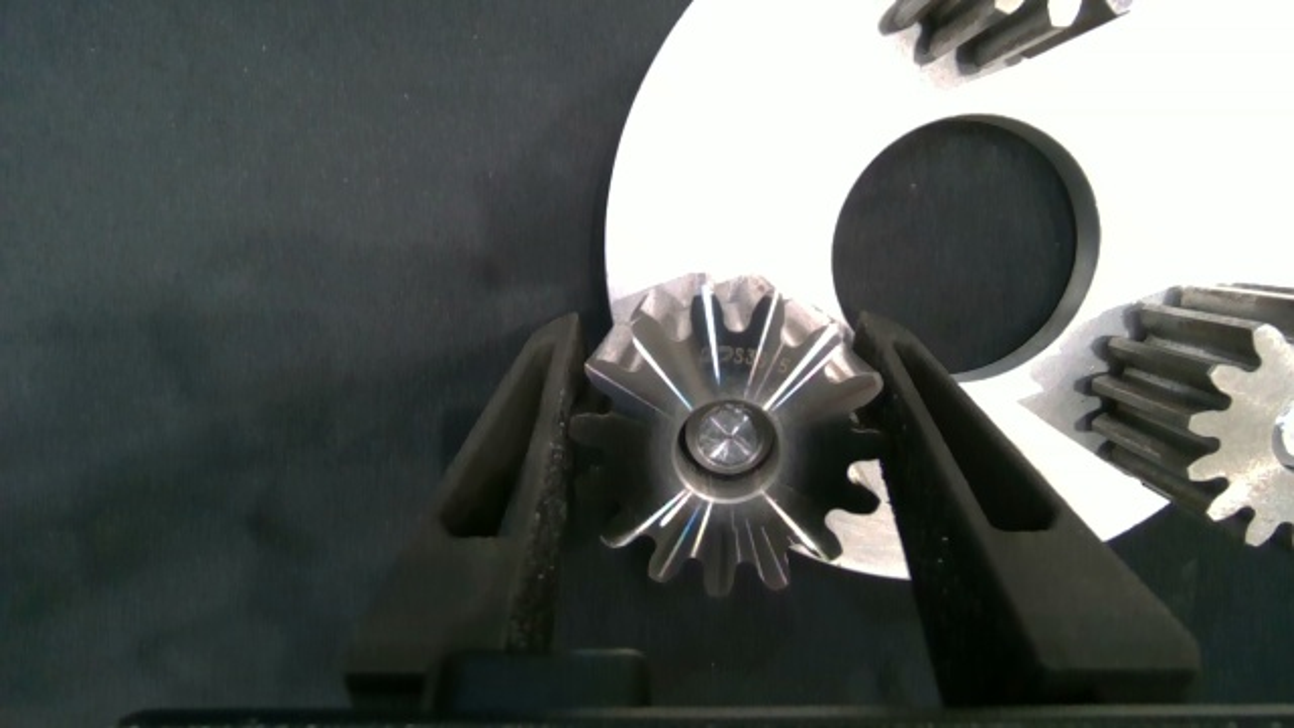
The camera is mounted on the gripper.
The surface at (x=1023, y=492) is 2.2 in above the table.
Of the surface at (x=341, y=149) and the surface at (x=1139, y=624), the surface at (x=1139, y=624) is higher.
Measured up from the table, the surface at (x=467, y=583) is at 2.8 in.
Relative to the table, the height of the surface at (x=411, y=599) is 2.9 in.
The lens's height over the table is 5.3 in.
